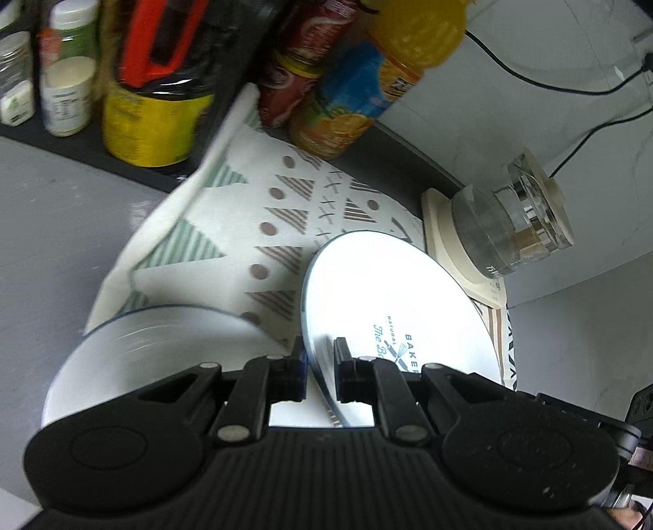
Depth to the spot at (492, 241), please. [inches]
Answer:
About 14.0 in.
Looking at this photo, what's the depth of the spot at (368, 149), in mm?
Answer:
About 397 mm.
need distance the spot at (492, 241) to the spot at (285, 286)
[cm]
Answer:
About 27.5 cm.
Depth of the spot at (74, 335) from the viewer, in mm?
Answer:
About 165 mm.
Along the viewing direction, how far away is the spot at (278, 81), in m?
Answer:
About 0.274 m.
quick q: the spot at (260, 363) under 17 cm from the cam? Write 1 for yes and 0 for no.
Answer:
1
